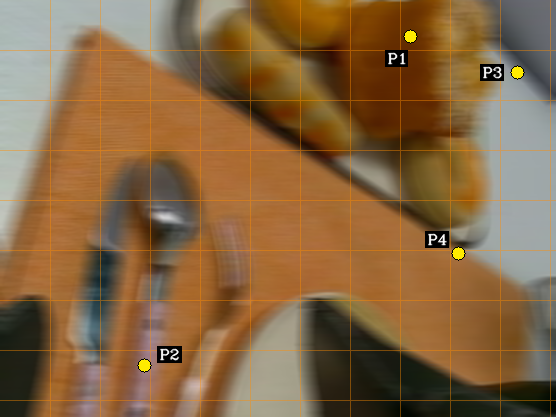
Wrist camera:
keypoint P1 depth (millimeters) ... 431
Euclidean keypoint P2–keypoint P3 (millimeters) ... 678
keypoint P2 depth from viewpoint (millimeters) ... 287
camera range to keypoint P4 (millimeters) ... 523
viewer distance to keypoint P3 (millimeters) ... 797
